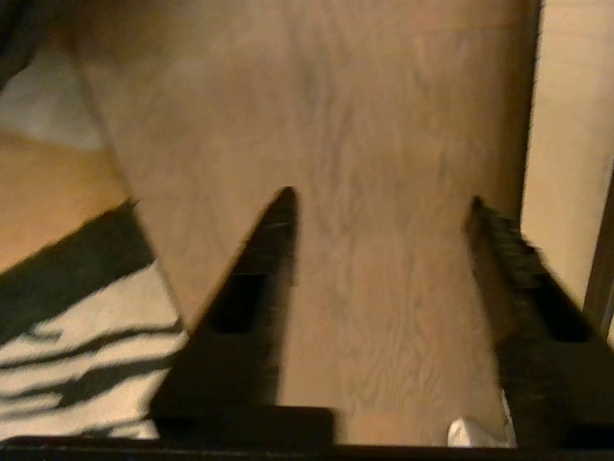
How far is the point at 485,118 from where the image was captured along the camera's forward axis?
1.615 ft

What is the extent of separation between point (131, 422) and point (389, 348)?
445 millimetres

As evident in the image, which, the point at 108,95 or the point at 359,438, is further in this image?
the point at 359,438

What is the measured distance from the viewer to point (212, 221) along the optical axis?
0.54 metres

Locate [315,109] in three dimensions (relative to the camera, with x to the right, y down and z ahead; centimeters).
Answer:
(1.1, -14.0, 47.8)

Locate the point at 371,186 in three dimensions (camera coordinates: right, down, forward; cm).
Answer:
(8.5, -5.7, 52.7)

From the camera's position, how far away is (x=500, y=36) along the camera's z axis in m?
0.45

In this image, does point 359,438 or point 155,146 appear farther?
point 359,438

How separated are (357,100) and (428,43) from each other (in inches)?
3.93

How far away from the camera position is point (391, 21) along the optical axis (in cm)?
43.8

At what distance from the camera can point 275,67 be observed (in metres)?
0.46

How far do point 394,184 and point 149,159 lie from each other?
0.30 m

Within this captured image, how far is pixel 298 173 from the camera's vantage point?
51.3 cm

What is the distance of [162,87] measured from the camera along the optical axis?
461mm

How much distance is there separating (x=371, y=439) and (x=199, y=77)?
67.6 centimetres

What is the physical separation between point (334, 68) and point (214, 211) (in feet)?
0.74

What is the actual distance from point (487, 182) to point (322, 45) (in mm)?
278

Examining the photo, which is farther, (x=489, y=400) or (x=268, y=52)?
(x=489, y=400)

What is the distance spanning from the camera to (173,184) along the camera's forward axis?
1.679 ft

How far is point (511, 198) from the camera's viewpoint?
21.46 inches

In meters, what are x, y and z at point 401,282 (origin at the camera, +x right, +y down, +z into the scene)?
(0.141, 0.078, 0.602)
